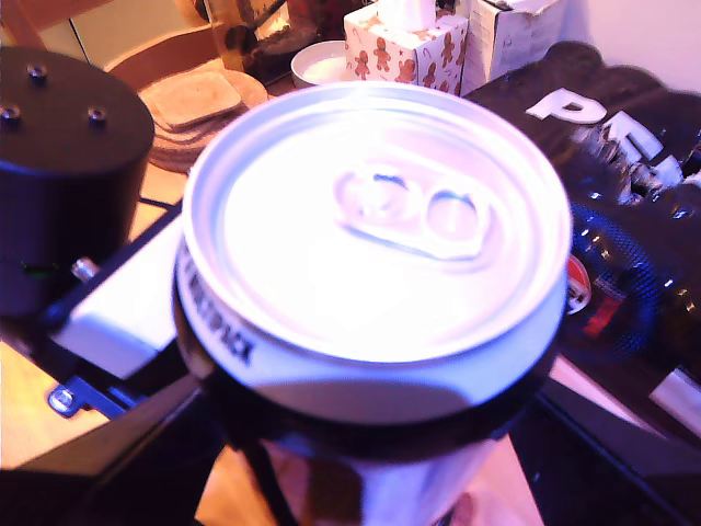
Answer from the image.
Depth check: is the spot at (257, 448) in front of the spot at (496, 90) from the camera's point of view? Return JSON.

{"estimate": true}

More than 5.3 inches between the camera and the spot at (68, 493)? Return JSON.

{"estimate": false}

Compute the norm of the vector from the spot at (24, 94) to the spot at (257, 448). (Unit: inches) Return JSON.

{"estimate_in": 5.4}

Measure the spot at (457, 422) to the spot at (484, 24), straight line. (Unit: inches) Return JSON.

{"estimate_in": 23.0}

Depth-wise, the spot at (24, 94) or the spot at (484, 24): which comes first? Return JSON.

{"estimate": "spot at (24, 94)"}

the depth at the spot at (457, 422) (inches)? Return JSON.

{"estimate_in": 2.8}

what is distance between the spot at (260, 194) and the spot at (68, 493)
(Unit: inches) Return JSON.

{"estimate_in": 2.0}

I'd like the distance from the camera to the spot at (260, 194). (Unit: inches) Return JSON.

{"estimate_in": 3.2}

